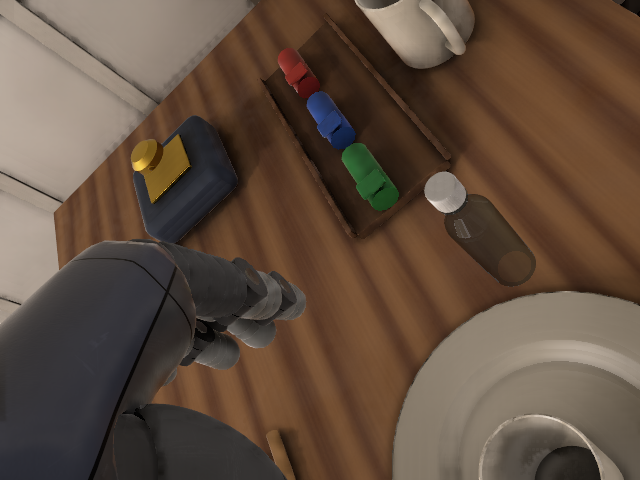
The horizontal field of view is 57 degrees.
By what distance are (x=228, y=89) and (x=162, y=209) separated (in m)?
0.22

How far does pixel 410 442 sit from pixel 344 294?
159mm

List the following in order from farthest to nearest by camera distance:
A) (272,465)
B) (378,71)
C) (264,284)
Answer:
(378,71)
(264,284)
(272,465)

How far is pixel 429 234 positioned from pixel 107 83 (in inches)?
25.54

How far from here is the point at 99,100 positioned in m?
0.96

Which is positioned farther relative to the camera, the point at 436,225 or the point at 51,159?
the point at 51,159

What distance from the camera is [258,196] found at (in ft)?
2.26

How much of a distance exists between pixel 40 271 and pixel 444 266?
922 millimetres

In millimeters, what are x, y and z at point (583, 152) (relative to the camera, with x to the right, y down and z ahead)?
(213, -71, 471)

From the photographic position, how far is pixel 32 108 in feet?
3.03

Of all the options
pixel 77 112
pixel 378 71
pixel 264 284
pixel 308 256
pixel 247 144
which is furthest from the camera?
pixel 77 112

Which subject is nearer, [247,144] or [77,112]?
[247,144]

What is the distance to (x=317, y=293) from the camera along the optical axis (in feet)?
1.89

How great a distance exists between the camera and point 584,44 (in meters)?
0.51

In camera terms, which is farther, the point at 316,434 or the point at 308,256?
the point at 308,256

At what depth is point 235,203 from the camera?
2.322ft

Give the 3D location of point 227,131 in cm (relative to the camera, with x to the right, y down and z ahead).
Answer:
(-12.3, -14.5, 77.9)

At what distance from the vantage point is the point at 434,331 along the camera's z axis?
0.48 meters

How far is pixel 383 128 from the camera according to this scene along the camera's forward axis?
1.955ft

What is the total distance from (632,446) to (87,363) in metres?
0.38

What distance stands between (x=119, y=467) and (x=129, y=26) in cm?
92.0

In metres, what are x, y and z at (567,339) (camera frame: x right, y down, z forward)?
(0.172, 0.069, 0.407)

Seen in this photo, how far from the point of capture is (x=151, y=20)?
899mm
